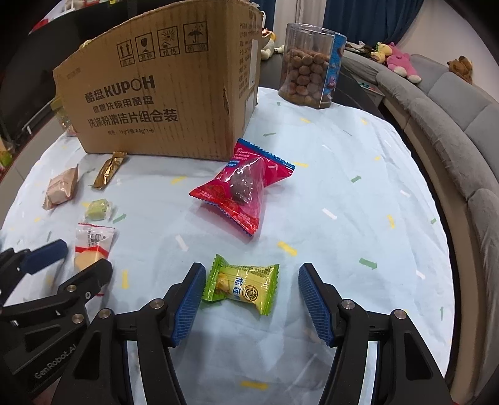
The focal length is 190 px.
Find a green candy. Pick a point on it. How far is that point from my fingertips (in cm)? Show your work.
Where the fingertips would meet: pixel (253, 267), depth: about 12.9 cm
Green candy: pixel (242, 287), depth: about 10.7 cm
Ahead = object depth - fingertip depth = 10.7 - 12.9 = -2.2 cm
Right of the fingertips: about -0.7 cm
Down from the fingertips: about 0.6 cm
Straight-line distance = sqrt(ahead^2 + right^2 + down^2) = sqrt((-2.2)^2 + (-0.7)^2 + 0.6^2) = 2.4 cm
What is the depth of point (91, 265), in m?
0.096
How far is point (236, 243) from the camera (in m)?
0.136
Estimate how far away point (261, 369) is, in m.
0.088
